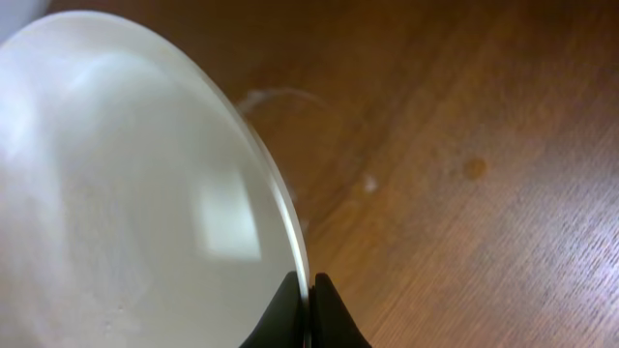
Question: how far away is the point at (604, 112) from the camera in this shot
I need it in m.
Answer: It's about 0.211m away.

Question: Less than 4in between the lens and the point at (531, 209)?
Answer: No

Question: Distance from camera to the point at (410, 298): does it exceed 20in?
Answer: No

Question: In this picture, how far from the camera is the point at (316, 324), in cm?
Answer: 6.5cm.

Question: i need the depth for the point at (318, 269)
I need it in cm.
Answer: About 25.3cm.

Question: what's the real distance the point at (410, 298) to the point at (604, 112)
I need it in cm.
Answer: About 18.5cm apart.

